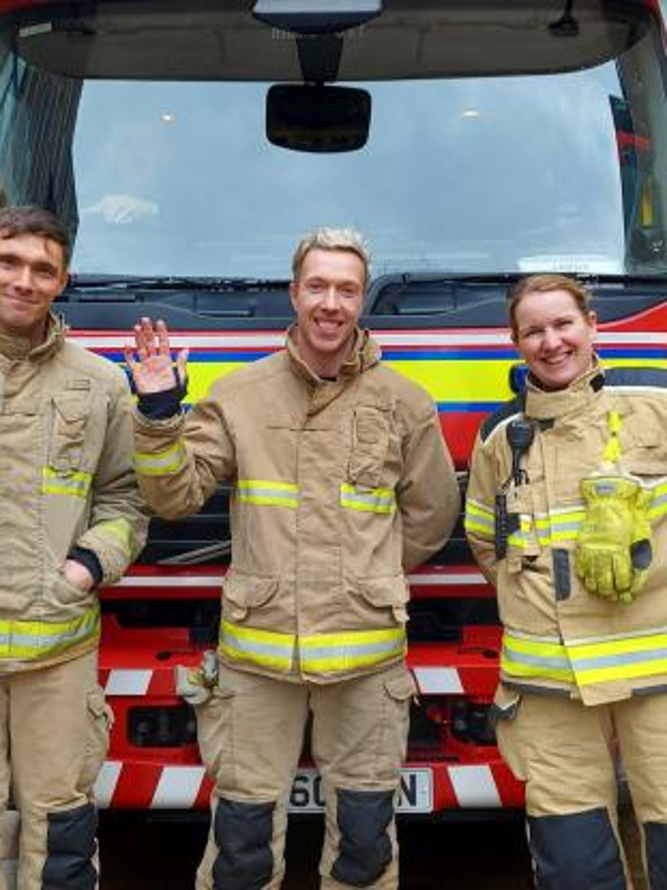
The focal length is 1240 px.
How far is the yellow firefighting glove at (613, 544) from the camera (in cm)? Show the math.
Edges: (614, 473), (613, 600)
True size ≈ 27.6 cm
Size in pixels = sqrt((614 - 613)^2 + (600 - 473)^2) = 127 px
Distance from the camera = focal length * true size / size in pixels = 1240 * 27.6 / 127 = 269.5 cm
